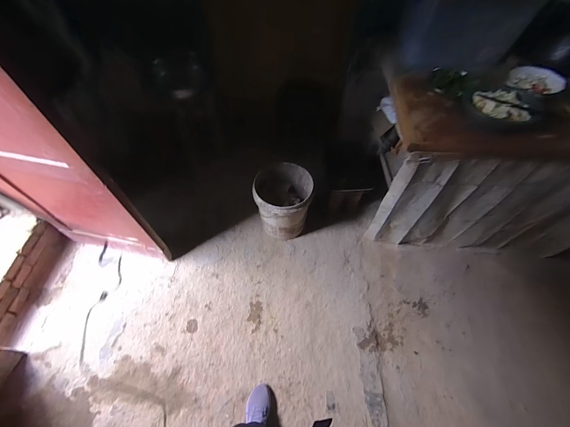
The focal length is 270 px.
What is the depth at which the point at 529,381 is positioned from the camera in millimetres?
1189

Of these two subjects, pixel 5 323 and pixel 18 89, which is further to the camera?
pixel 5 323

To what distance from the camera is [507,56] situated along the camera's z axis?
1.169 m

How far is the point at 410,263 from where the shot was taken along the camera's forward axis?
146.0cm

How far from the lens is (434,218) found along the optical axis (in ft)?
4.243

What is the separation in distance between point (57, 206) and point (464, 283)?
200.6cm

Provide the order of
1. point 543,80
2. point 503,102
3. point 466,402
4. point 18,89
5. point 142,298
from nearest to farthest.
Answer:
point 18,89 → point 503,102 → point 543,80 → point 466,402 → point 142,298

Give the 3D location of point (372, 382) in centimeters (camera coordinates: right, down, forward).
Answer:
(37.8, 72.9, 116.5)

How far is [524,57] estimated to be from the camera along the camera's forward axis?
130.7 centimetres

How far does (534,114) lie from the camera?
2.898 ft

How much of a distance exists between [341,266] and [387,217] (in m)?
0.368

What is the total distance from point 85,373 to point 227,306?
25.90 inches

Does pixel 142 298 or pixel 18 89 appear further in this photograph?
pixel 142 298

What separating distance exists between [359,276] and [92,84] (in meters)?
1.698

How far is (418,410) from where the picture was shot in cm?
113.1

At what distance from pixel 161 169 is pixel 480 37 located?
67.34 inches

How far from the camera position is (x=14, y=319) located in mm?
1273

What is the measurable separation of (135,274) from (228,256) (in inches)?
19.20

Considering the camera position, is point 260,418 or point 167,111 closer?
point 260,418

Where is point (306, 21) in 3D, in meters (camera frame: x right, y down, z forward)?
(0.139, -1.239, 1.731)

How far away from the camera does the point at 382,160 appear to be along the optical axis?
157.7cm

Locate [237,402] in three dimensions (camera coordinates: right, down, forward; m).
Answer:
(-0.203, 0.797, 1.129)

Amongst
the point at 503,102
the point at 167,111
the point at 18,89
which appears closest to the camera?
the point at 18,89
